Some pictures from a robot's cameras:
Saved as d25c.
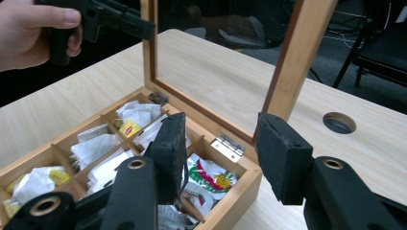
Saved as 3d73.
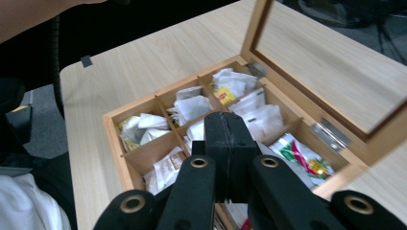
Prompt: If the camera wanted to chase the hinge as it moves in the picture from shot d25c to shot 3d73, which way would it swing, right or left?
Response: Right.

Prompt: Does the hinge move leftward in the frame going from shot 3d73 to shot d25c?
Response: Yes.

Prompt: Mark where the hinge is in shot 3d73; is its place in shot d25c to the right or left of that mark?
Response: Left.

